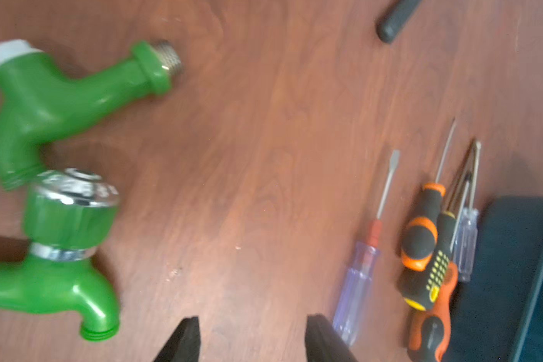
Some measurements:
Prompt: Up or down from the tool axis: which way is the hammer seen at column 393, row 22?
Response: up

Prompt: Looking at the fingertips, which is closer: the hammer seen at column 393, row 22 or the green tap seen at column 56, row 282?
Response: green tap

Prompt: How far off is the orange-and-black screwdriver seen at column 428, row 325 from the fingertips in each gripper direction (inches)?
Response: 6.8 right / 6.2 down / 4.1 forward

